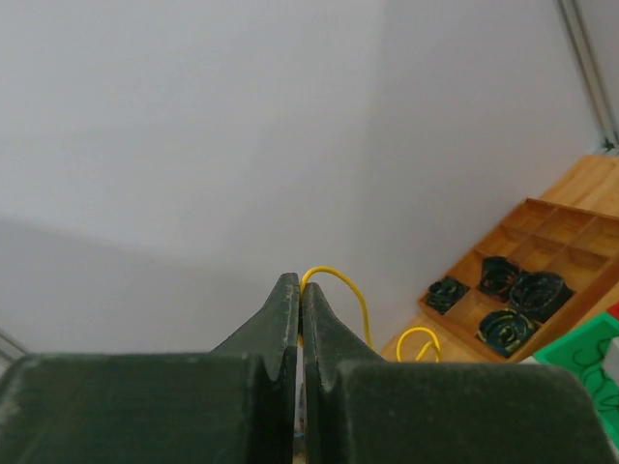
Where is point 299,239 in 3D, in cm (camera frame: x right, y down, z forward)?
(-2.0, 1.4, 78.9)

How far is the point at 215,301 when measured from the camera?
29.81 inches

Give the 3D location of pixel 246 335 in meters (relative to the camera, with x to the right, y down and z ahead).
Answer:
(-0.014, 0.023, 0.092)

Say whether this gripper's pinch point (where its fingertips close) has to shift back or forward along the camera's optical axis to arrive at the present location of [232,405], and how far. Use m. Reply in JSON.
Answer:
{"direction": "back", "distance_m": 0.116}

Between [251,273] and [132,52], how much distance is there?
409 mm

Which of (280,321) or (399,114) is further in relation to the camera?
(399,114)

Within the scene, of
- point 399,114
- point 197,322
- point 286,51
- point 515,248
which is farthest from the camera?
point 515,248

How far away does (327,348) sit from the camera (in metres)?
0.085

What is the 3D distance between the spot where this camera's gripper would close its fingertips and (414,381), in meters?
0.116

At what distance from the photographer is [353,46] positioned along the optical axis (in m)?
0.739

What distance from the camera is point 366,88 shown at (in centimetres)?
76.6

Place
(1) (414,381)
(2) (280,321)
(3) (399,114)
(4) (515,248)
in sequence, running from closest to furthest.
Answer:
1. (1) (414,381)
2. (2) (280,321)
3. (3) (399,114)
4. (4) (515,248)

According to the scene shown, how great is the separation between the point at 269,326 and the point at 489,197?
933 mm

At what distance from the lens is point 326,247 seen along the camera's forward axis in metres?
0.814

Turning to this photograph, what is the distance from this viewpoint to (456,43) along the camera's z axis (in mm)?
809

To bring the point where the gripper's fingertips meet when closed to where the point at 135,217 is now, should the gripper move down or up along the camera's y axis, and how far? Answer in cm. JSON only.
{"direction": "up", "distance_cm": 4.3}

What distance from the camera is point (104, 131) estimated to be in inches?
24.90

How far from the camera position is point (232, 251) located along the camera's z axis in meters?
0.749

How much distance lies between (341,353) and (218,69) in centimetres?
66.9

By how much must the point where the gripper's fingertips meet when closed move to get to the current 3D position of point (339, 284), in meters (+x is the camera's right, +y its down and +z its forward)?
(0.064, 0.086, 0.695)

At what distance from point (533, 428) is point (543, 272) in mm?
807

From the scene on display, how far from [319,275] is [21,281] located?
1.654ft

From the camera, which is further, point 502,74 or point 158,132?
point 502,74

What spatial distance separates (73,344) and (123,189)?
0.900ft

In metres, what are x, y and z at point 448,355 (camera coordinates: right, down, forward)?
(0.267, 0.238, 0.803)

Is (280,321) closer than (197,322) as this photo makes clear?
Yes

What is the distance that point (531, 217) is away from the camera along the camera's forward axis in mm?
916
